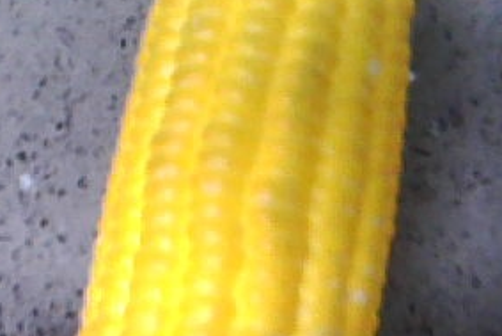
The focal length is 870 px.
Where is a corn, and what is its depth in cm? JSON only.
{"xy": [254, 280], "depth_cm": 13.0}
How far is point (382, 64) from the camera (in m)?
0.142
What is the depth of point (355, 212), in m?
0.137
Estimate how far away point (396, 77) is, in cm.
14.6
